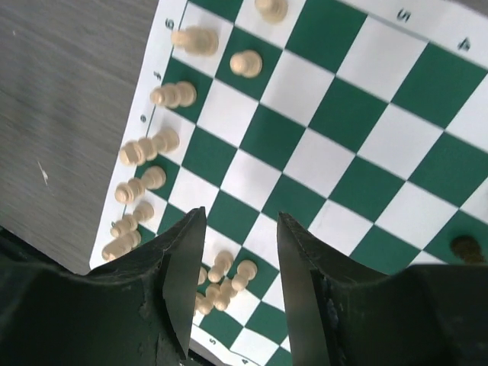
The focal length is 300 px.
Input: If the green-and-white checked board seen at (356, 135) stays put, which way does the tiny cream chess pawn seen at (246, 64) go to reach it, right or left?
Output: right
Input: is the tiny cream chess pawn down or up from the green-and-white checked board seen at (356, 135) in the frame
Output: up
